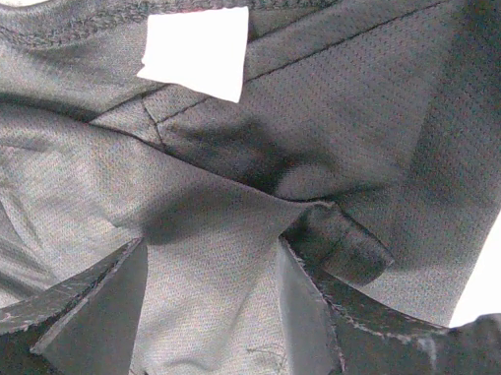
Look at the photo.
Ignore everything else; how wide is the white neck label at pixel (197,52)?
2.9 cm
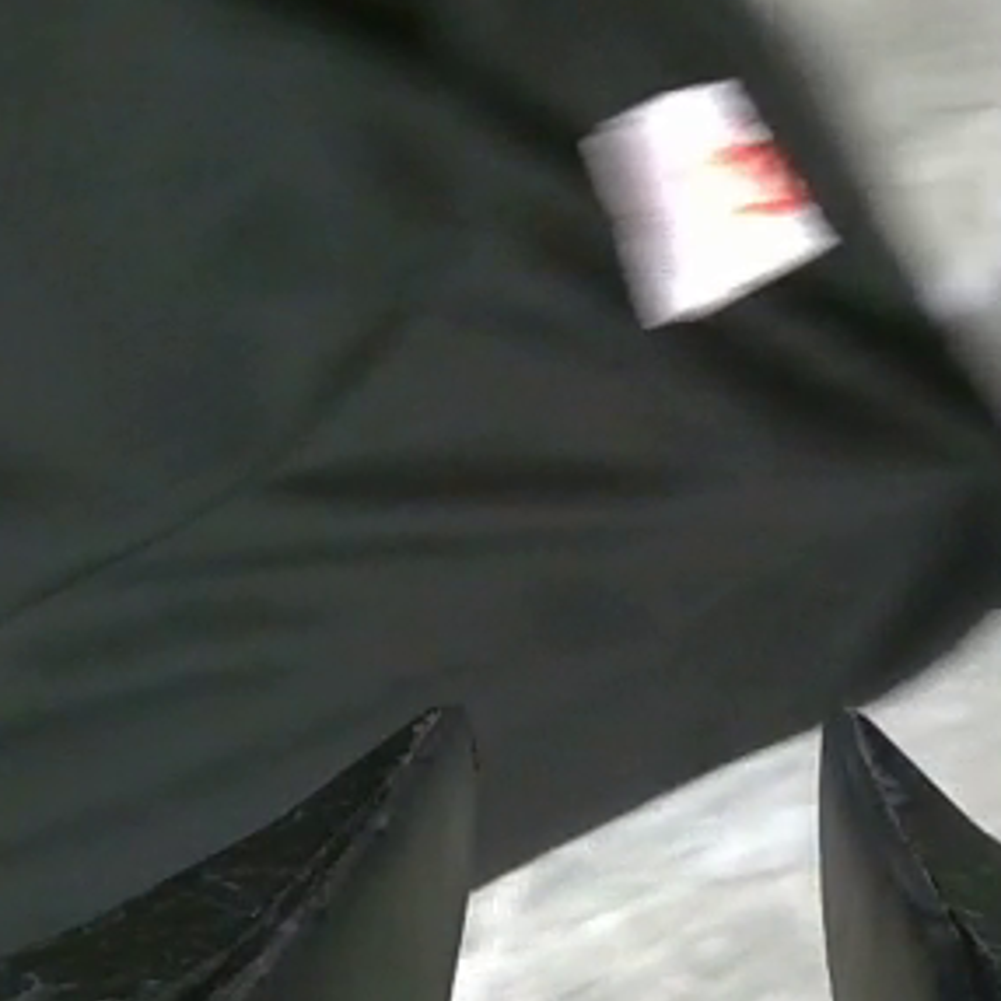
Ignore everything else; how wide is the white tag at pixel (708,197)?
2.9 cm
